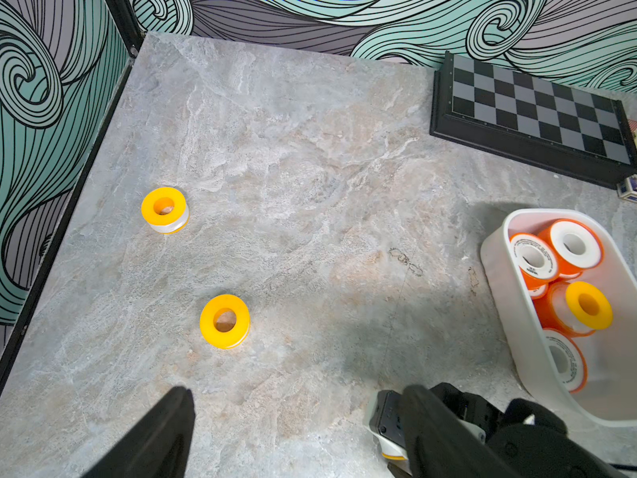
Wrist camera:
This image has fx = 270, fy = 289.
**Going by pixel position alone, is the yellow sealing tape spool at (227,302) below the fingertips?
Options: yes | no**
no

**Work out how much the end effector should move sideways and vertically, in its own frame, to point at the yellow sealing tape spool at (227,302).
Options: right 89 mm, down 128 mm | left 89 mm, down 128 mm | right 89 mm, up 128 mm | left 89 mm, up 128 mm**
left 89 mm, down 128 mm

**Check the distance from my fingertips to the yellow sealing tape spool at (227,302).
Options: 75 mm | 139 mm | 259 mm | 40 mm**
259 mm

